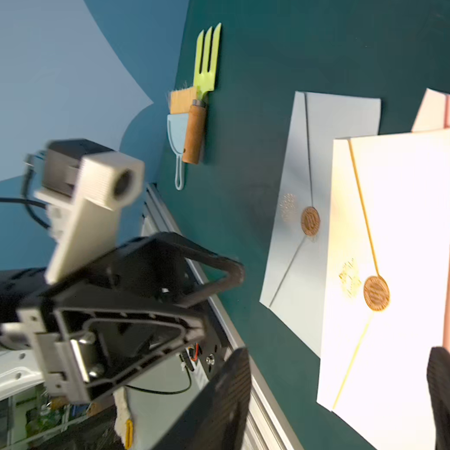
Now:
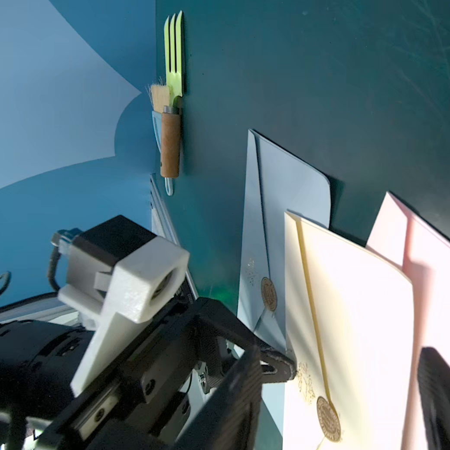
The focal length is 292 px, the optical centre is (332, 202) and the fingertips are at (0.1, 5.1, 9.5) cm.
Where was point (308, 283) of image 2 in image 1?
[359, 184]
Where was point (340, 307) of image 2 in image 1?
[389, 187]
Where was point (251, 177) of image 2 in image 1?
[296, 128]
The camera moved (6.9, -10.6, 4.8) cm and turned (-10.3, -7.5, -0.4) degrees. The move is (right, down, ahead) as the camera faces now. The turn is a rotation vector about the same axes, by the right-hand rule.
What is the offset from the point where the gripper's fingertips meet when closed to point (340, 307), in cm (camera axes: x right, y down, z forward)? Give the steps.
In image 1: (389, 187)
Lens distortion: small
Without the rotation = (389, 187) rotated by (10.3, 7.5, 0.4) degrees = (432, 132)
Shift in y = 132 - 307 = -175 px
Pixels from centre = 132 - 202 = -70 px
Depth = (focal length * move down - pixels from centre * move ahead) / shift = (292 * (-10.6) - (-70) * 4.8) / (-175) = (-3095.2 - (-336)) / (-175) = -2759.2 / (-175) = 15.8 cm
Right of the camera ≈ 0.4 cm
Down from the camera ≈ 5.3 cm
From the fingertips = (right, down, depth) - fingertips = (0.4, 5.3, 15.8) - (0.1, 5.1, 9.5) = (0.3, 0.2, 6.3) cm
Between the fingers? no
